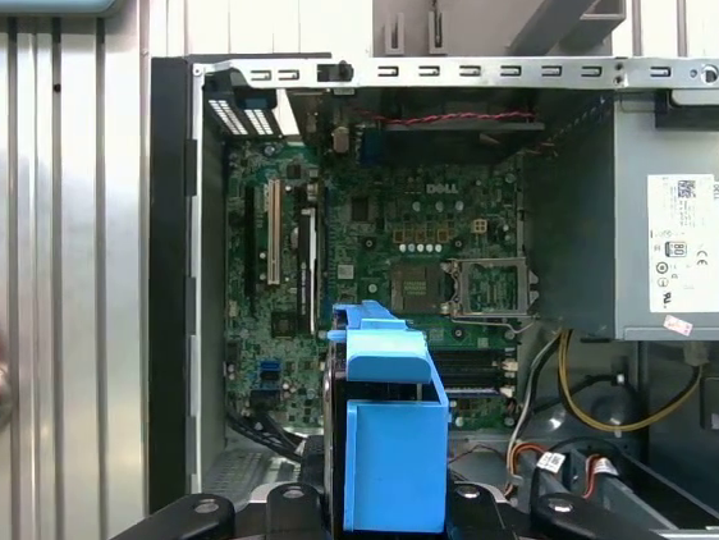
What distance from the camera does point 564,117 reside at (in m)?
0.336

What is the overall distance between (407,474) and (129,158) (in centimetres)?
42.5

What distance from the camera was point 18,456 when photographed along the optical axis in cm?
43.9

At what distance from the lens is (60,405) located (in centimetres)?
44.0

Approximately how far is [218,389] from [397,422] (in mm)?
324

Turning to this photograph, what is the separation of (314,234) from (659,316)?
0.217 meters

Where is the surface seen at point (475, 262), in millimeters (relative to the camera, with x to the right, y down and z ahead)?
(96, -6, 427)

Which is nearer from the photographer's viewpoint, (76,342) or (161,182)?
(161,182)

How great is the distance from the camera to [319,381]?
1.395 ft

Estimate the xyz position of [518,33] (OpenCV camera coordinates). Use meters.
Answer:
(0.130, -0.193, 0.415)

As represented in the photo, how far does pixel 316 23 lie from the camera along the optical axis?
448 mm

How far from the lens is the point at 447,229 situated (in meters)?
0.429

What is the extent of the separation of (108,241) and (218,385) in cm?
16.8

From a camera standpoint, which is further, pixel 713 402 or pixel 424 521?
pixel 713 402

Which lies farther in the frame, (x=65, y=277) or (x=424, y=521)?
(x=65, y=277)

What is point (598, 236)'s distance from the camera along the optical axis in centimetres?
31.0

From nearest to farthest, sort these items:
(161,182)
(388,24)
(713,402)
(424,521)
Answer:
(424,521)
(161,182)
(713,402)
(388,24)

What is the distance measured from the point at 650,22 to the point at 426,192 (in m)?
0.256

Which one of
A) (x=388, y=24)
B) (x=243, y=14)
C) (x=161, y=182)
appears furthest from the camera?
(x=243, y=14)

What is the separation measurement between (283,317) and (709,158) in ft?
1.022

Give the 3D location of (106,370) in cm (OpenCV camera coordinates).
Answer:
(-22.5, 8.9, 44.1)

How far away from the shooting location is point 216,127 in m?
0.384

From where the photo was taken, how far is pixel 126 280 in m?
0.442
